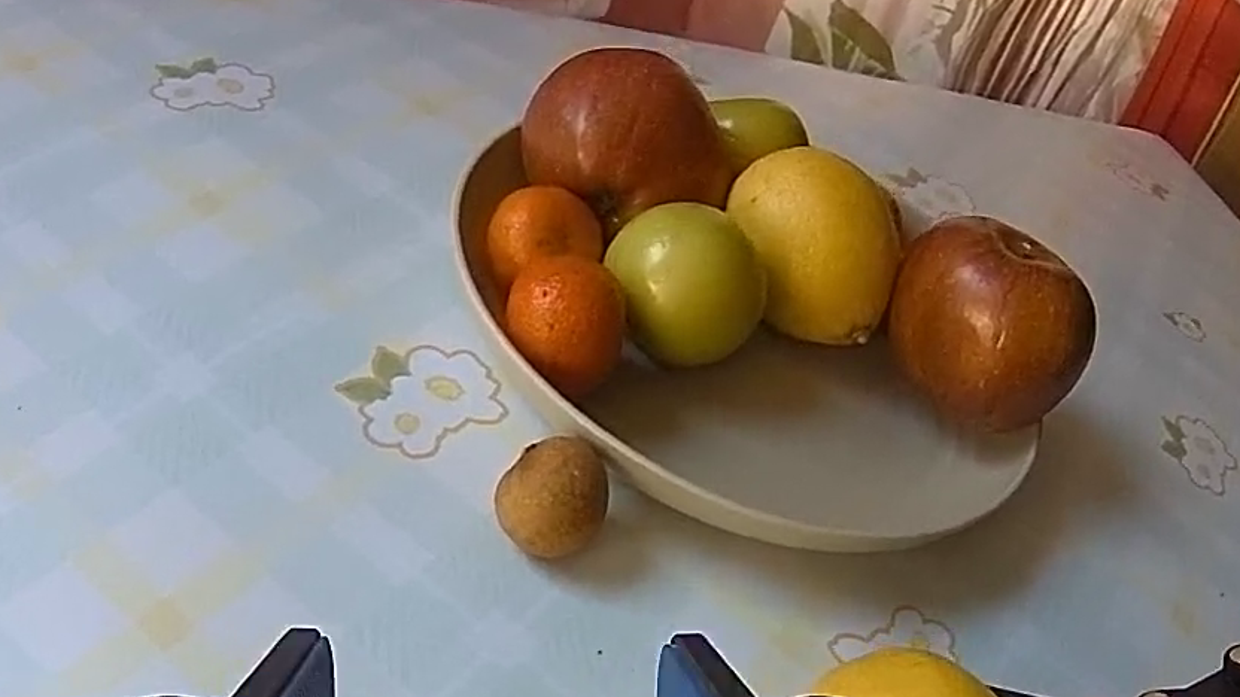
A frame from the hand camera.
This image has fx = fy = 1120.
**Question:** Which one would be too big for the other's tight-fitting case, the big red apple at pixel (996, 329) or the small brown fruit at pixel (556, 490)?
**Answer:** the big red apple

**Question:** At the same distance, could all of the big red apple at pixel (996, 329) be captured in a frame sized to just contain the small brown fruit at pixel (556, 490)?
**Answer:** no

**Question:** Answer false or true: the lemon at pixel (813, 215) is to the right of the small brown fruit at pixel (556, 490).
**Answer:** true

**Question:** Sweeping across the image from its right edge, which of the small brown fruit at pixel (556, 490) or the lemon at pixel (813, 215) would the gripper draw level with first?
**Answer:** the lemon

